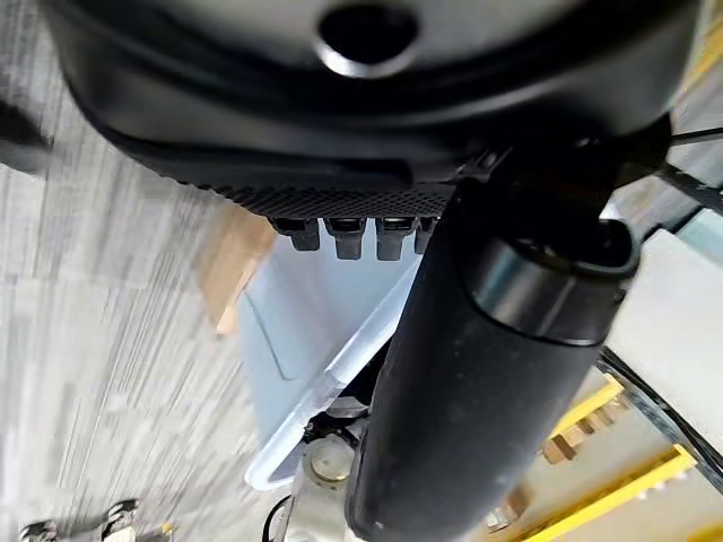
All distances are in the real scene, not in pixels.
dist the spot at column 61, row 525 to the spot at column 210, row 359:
89 centimeters.
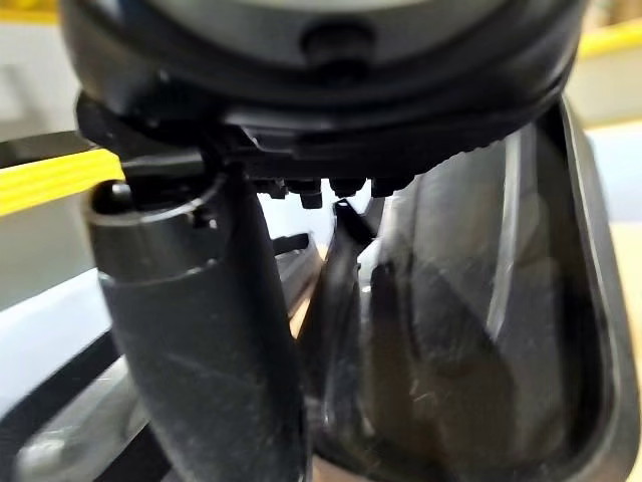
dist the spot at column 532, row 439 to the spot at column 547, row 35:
14 centimeters.
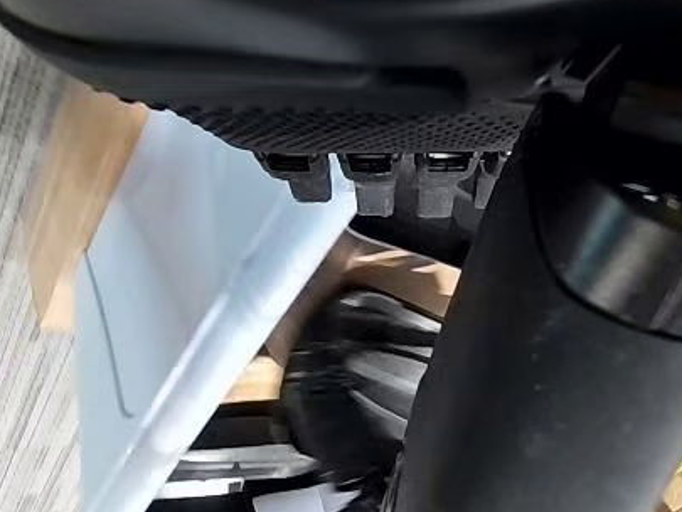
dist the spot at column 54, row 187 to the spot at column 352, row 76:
66 centimeters.
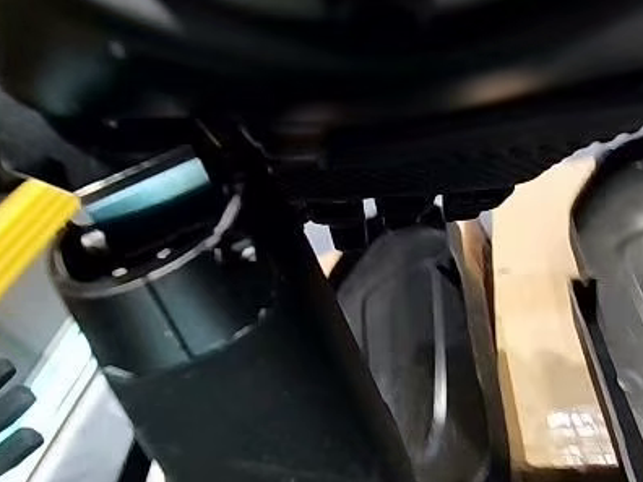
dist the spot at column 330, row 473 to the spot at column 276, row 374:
2 centimeters.
